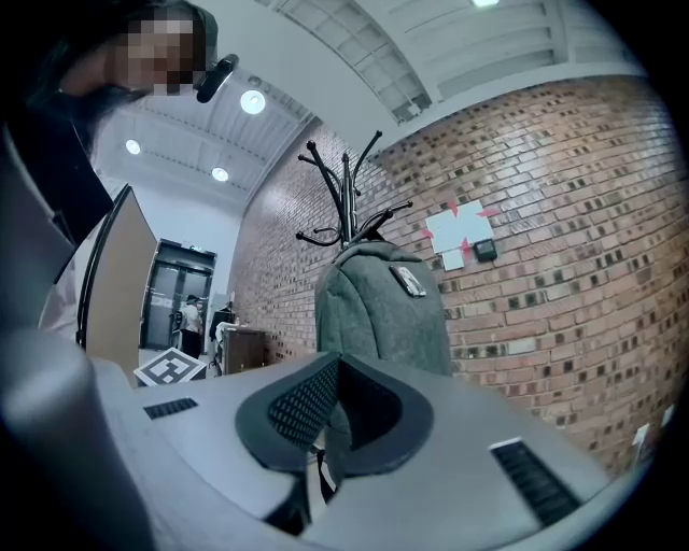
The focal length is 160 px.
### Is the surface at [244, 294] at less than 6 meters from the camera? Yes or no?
Yes.

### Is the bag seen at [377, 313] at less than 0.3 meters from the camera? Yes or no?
Yes.

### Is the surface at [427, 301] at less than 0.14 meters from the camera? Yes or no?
No.

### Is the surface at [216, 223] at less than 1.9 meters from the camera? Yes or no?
No.

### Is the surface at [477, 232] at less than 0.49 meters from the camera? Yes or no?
No.

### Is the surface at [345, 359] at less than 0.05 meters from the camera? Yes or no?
No.

